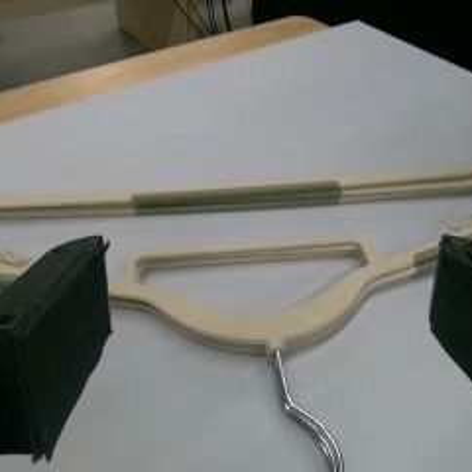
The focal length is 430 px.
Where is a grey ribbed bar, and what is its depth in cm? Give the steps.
Location: (288, 195)
Edges: (135, 205), (341, 192)
Size in pixels = sqrt((341 - 135)**2 + (205 - 192)**2) = 206 px
Physical size ~ 15.2 cm
Distance = focal length * physical size / size in pixels = 430 * 15.2 / 206 = 31.7 cm
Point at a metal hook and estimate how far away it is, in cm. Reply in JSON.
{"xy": [294, 410], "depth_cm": 21.2}
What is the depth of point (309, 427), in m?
0.207
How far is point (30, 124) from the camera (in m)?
0.372
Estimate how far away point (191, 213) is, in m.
0.308
